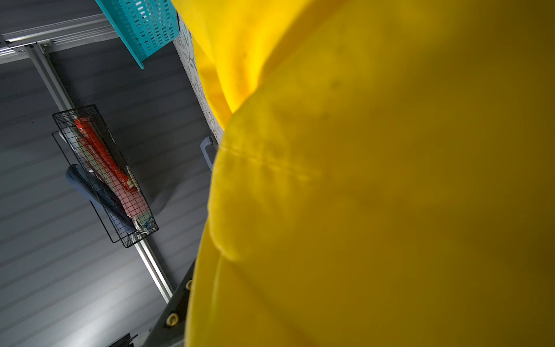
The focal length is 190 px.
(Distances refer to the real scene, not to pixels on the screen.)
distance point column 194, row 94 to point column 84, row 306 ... 0.76 m
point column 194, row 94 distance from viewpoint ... 0.69 m
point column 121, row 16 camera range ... 0.29 m
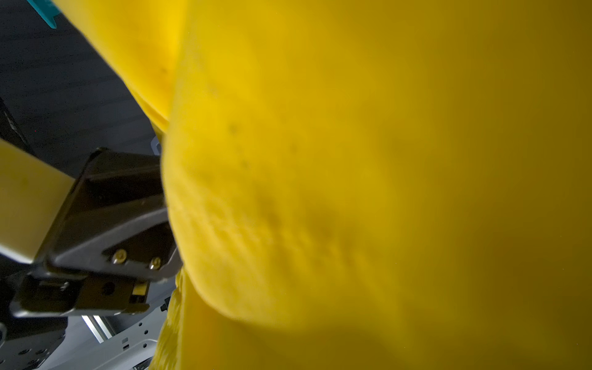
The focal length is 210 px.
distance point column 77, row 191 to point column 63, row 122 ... 0.64 m
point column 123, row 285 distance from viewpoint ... 0.11 m
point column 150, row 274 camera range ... 0.11 m
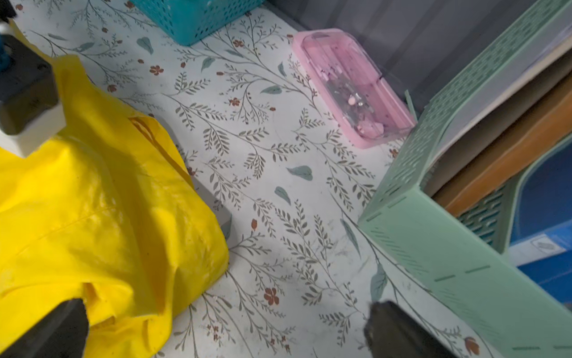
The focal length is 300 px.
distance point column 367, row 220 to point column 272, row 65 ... 0.23 m
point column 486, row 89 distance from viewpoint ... 0.30 m
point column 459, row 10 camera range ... 0.39 m
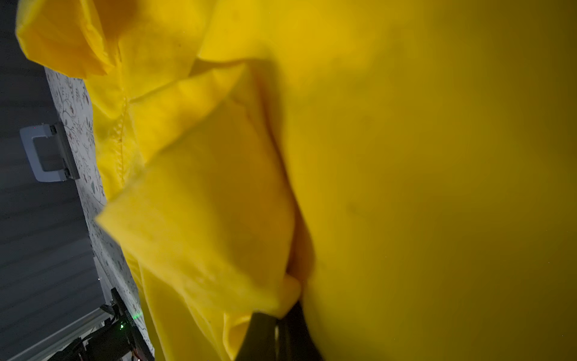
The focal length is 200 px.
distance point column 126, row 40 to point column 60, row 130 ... 0.42 m
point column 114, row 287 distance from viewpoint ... 0.46 m
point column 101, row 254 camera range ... 0.47 m
